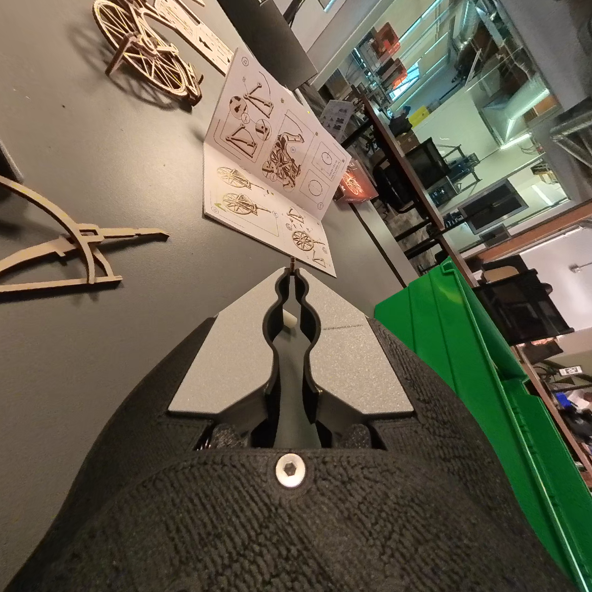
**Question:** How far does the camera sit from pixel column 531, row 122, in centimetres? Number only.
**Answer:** 420.2

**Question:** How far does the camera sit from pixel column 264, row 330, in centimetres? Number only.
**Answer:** 9.1

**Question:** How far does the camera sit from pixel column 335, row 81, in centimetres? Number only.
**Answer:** 486.5

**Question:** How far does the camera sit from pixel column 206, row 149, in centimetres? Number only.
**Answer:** 21.9

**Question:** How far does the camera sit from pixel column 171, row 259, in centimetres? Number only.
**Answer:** 14.7

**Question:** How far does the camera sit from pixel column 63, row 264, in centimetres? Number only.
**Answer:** 10.8

